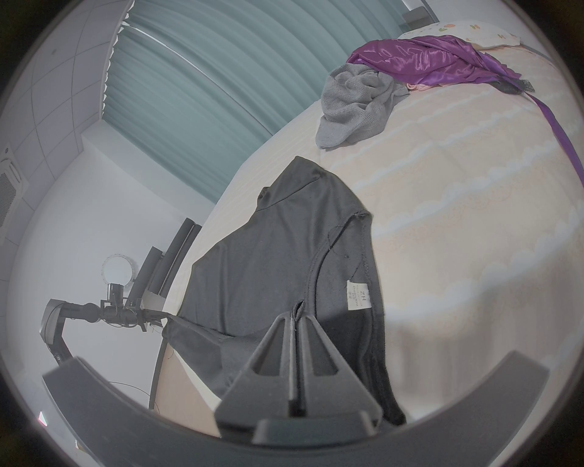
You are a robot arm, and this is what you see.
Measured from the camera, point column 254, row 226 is 330 millimetres away.
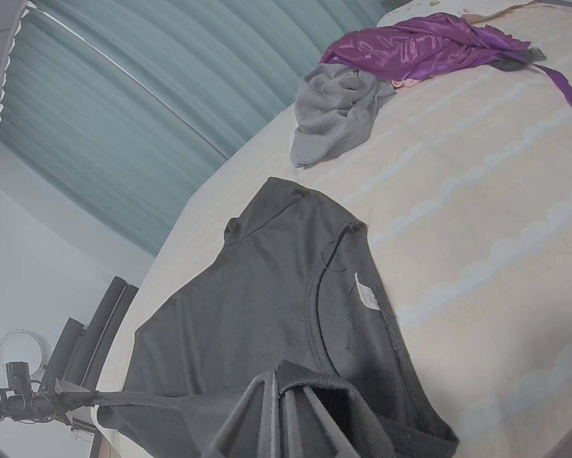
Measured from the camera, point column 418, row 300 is 132 millimetres away.
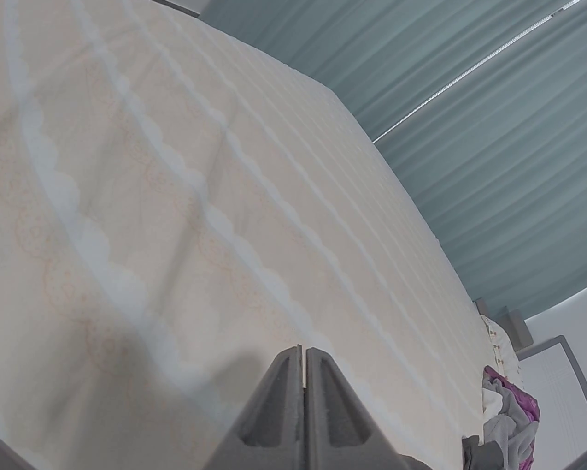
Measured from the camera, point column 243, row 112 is 254 millimetres away.
